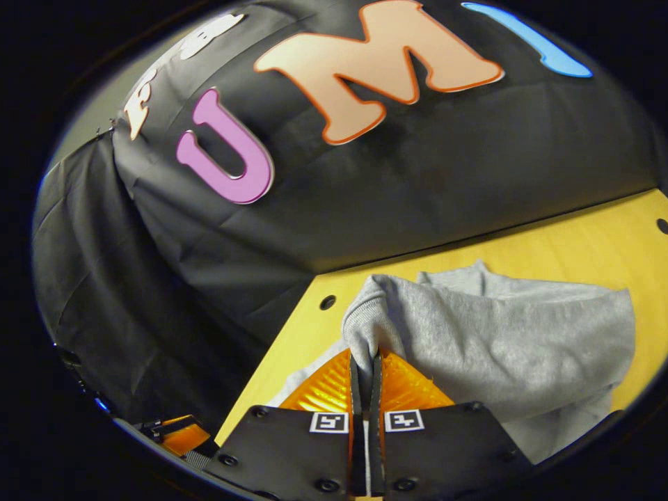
Question: what's the gap in depth from the surface at column 482, row 307 to the surface at column 267, row 259
Roughly is fine.
Answer: Around 0.41 metres deeper.

Question: what's the gap in depth from the surface at column 480, row 353 to the surface at column 274, row 118
Roughly is fine.
Answer: Around 0.21 metres deeper.

Question: what's the gap in depth from the surface at column 440, row 105 to the surface at column 369, row 148
Roughly is fine.
Answer: Around 0.10 metres deeper.

Question: Tell me the distance from the viewpoint to the surface at column 234, row 110. Roughly is fine.
Answer: Its depth is about 0.35 metres.

Question: What distance is there between the surface at column 267, row 259 and the surface at column 274, row 118? Roughly is fine.
Answer: Roughly 0.41 metres.

Question: Judging from the image, how far is the surface at column 234, row 110 from the surface at column 369, row 148? Roughly is fine.
Answer: They're about 0.32 metres apart.

